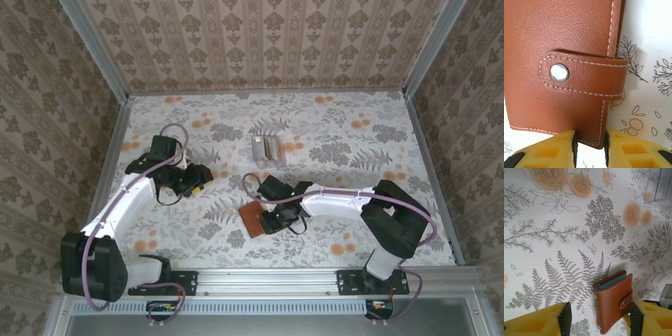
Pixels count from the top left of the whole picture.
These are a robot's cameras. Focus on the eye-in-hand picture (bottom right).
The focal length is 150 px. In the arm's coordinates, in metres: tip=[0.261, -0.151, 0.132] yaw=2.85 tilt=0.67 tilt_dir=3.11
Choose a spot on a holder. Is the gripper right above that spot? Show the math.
Holder: at (613, 303)
Going straight down, the gripper lands at: (542, 260)
Offset right in the picture ≈ 0.102 m
Offset up in the picture ≈ -0.098 m
Picture right, in the arm's axes = (cos(yaw), sin(yaw)) = (cos(2.85), sin(2.85)) = (-0.958, 0.287)
Picture up, in the arm's axes = (-sin(yaw), cos(yaw)) = (-0.287, -0.958)
Move = offset right × picture right + offset up × picture up = 0.102 × (-0.958, 0.287) + (-0.098) × (-0.287, -0.958) = (-0.070, 0.123) m
Target = tip + move = (0.261, -0.151) + (-0.070, 0.123) = (0.191, -0.028) m
Distance to move = √((-0.070)² + 0.123²) = 0.142 m
Lined up (within 0.02 m)? 0.142 ≥ 0.02, so no
